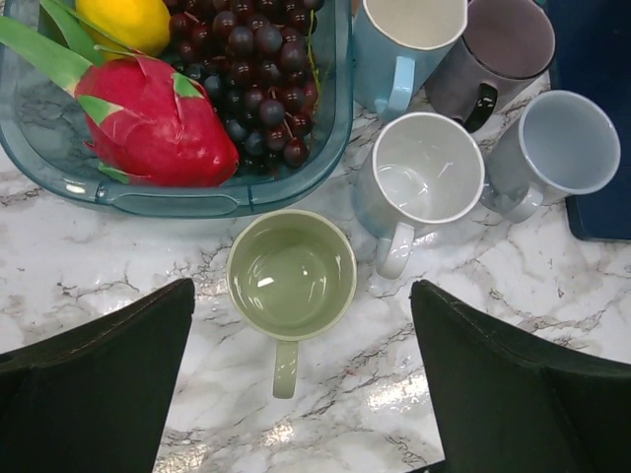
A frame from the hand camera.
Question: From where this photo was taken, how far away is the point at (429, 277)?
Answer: Close to 14.2 inches.

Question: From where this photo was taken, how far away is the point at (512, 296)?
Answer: Close to 14.4 inches.

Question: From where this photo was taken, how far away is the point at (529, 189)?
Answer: Close to 11.6 inches.

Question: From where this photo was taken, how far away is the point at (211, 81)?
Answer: Close to 12.3 inches.

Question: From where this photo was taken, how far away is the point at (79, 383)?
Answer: Close to 3.1 inches.

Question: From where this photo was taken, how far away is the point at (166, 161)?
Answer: Close to 10.7 inches.

